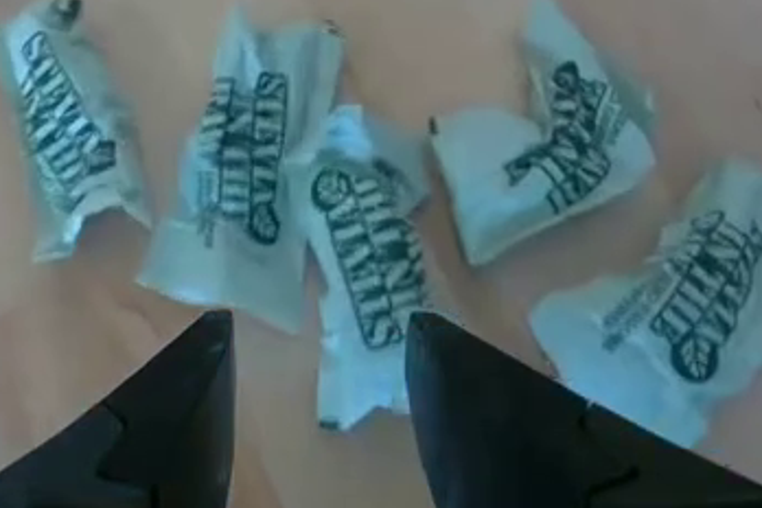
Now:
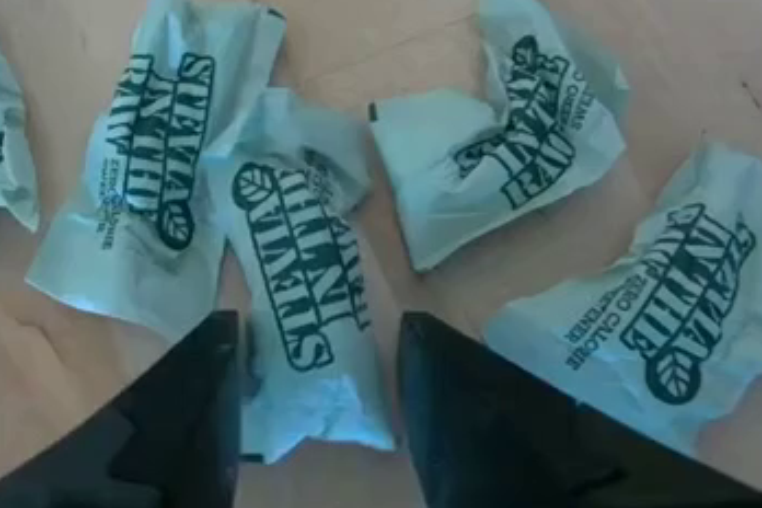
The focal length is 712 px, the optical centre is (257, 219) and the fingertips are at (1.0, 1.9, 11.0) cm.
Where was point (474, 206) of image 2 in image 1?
[521, 211]
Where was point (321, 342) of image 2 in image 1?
[391, 324]
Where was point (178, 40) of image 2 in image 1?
[254, 60]
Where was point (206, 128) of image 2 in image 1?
[284, 138]
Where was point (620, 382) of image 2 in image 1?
[650, 363]
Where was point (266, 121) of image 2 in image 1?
[340, 135]
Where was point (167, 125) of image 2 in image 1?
[251, 138]
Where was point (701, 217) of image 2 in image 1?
[721, 223]
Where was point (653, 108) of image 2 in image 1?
[679, 122]
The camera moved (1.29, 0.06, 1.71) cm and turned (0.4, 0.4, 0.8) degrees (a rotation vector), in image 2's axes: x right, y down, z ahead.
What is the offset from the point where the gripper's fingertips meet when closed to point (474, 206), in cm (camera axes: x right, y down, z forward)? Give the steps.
In image 1: (521, 211)
Lens distortion: small
Corrected for the turn = (521, 211) rotated by (-0.4, -0.4, -0.8) degrees = (515, 212)
Parallax in x = 515 − 474 = 41 px
Pixels from centre = 515 − 257 = 258 px
Depth = (focal length × move right − pixels from centre × move ahead) ÷ parallax = (712 × 1.29 − 258 × 1.71) ÷ 41 = (918.48 − 441.18) ÷ 41 = 477.3 ÷ 41 = 11.6 cm
Right of the camera = (x − centre x) × depth ÷ focal length = (474 − 257) × 11.6 ÷ 712 = 3.5 cm
Down from the camera = (y − centre y) × depth ÷ focal length = (206 − 219) × 11.6 ÷ 712 = -0.2 cm
Offset = (right, down, depth) − fingertips = (3.5, -0.2, 11.6) − (1.0, 1.9, 11.0) = (2.5, -2.1, 0.6) cm
Between the fingers? maybe
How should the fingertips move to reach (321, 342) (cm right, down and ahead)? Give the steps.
In image 1: (391, 324)
Lens distortion: small
Corrected for the turn = (391, 324) rotated by (-0.4, -0.4, -0.8) degrees = (387, 327)
Parallax in x = 387 − 321 = 66 px
Pixels from centre = 387 − 257 = 130 px
Depth = (focal length × move right − pixels from centre × move ahead) ÷ parallax = (712 × 1.29 − 130 × 1.71) ÷ 66 = (918.48 − 222.3) ÷ 66 = 696.18 ÷ 66 = 10.5 cm
Right of the camera = (x − centre x) × depth ÷ focal length = (321 − 257) × 10.5 ÷ 712 = 0.9 cm
Down from the camera = (y − centre y) × depth ÷ focal length = (342 − 219) × 10.5 ÷ 712 = 1.8 cm
Offset = (right, down, depth) − fingertips = (0.9, 1.8, 10.5) − (1.0, 1.9, 11.0) = (-0.1, -0.1, -0.5) cm
Between the fingers? yes
